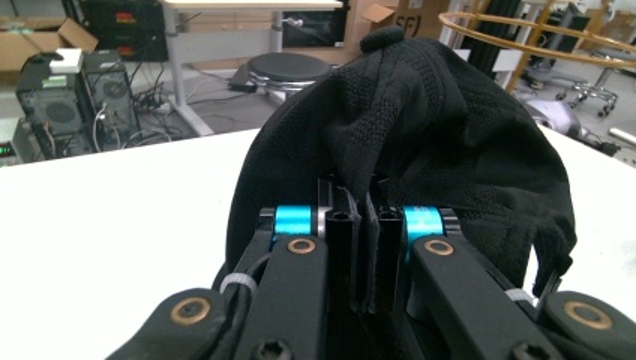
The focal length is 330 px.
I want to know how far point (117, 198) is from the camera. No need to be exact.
1 ft

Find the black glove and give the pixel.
Not in frame

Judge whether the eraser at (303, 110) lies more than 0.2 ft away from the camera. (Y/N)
Can't see any eraser

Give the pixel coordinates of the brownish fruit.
Not in this picture

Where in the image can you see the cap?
(420, 126)

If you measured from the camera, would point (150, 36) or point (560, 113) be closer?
Point (560, 113)

